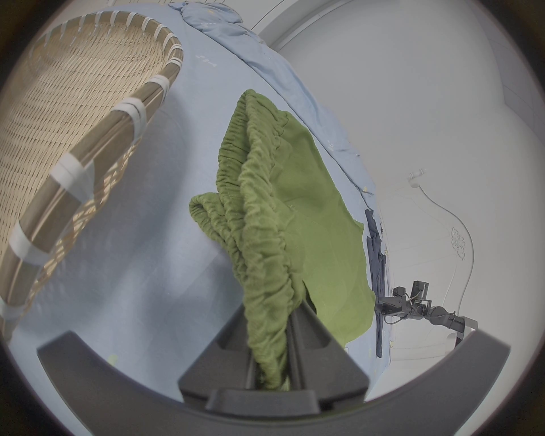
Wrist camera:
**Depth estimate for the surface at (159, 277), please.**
~0.084m

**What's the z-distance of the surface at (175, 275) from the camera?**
~0.093m

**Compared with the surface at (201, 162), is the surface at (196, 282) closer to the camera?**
yes

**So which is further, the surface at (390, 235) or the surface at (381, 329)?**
the surface at (390, 235)

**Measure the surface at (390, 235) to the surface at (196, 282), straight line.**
~1.300m

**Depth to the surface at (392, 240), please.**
~0.918m

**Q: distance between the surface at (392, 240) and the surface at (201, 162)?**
~1.285m

